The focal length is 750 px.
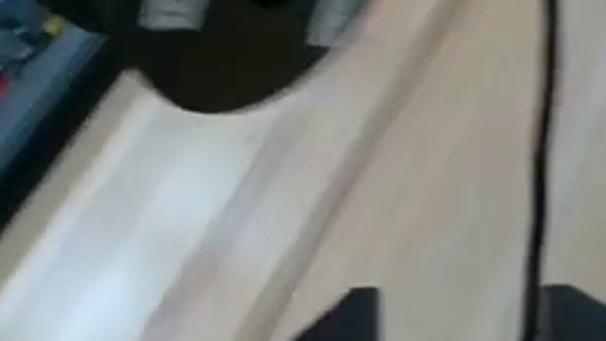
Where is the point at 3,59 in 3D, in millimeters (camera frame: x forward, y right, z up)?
(3222, -1222, 455)

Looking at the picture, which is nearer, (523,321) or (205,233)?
(523,321)

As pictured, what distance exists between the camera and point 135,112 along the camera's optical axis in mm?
387

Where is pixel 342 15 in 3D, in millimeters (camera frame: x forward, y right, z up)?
(135, 7, 28)

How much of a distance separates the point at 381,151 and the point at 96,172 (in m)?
0.17

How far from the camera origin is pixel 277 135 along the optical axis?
1.001ft

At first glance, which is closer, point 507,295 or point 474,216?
point 507,295

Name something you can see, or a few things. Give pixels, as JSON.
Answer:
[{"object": "strand", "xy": [537, 191]}]

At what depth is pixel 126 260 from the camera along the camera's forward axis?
0.31 metres

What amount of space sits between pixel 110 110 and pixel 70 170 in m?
0.04

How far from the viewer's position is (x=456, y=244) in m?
0.22

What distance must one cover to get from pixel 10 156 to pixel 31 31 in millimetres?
2999

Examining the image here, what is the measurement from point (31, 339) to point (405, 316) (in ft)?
0.57

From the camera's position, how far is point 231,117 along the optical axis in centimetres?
33.4

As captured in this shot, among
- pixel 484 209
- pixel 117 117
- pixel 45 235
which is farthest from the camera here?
pixel 117 117

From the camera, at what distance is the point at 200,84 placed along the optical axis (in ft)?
0.40

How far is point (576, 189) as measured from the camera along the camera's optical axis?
206mm

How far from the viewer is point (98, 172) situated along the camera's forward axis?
369 mm
